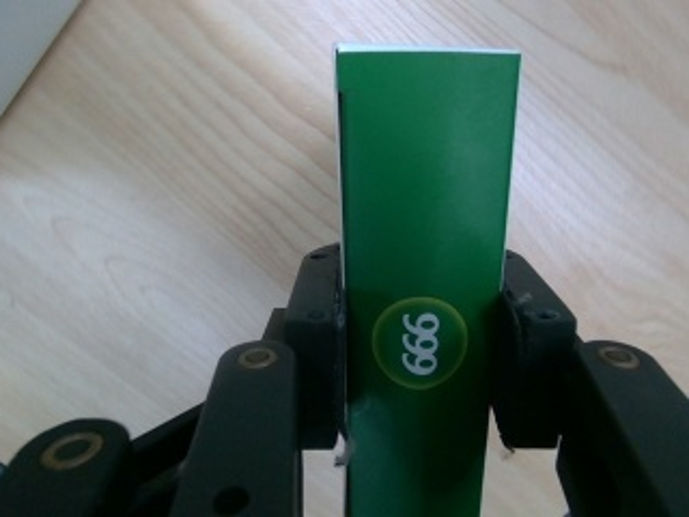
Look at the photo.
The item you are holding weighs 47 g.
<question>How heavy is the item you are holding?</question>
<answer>It weighs 47 g.</answer>
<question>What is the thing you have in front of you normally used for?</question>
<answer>It is a box, normally used for packaging and protecting a product.</answer>
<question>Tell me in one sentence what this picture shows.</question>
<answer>A black gripper is holding a green box marked 999 above a light wood-grain surface.</answer>
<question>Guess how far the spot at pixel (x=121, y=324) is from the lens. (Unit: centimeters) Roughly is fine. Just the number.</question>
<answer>24</answer>
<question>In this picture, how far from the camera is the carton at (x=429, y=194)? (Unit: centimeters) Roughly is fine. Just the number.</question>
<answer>8</answer>
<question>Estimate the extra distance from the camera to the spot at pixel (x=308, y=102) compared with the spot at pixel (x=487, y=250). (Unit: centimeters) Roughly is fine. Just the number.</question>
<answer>13</answer>
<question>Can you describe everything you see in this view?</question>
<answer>A narrow green box with the number 999 inside a lighter green circle is between two black jointed gripper fingers. Behind it is a pale surface with a wood grain pattern, and part of a plain greyish-white object shows in the top left corner.</answer>
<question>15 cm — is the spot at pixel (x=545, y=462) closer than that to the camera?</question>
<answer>No</answer>
